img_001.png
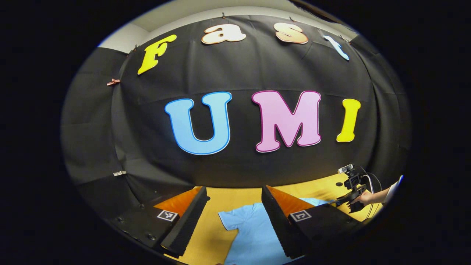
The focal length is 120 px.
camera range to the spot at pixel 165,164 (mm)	614
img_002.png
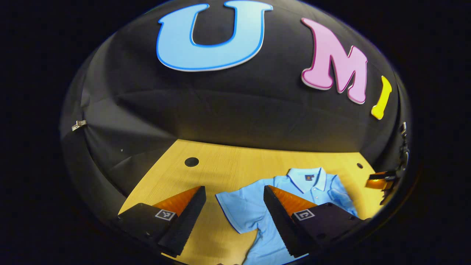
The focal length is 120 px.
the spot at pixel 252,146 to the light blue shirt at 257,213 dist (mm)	309
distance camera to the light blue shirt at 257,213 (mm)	234
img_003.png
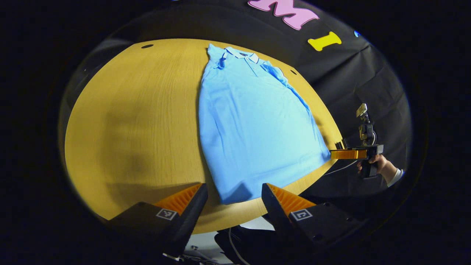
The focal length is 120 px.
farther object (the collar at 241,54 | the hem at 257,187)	collar
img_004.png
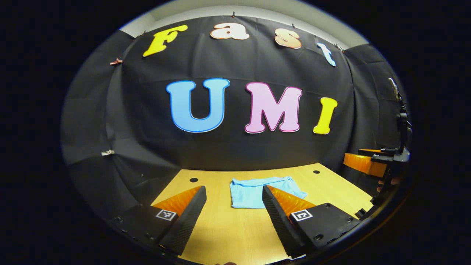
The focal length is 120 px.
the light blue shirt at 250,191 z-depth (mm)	545
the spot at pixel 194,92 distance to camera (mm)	550
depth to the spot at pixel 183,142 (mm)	638
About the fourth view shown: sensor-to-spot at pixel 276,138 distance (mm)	693
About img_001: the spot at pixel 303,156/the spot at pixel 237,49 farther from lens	spot at pixel 303,156
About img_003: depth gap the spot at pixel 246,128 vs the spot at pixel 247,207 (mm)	62
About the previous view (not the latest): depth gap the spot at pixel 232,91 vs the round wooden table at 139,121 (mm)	112
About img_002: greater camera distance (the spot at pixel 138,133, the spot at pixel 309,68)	spot at pixel 138,133
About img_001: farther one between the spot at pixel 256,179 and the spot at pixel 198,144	spot at pixel 256,179
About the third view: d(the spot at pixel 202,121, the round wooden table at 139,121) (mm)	103
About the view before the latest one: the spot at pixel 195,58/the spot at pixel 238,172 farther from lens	spot at pixel 195,58
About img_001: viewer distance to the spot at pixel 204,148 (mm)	552
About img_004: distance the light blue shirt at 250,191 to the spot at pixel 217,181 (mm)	222
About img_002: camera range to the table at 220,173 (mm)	375
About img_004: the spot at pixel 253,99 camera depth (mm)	599
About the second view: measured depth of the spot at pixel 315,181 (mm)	322
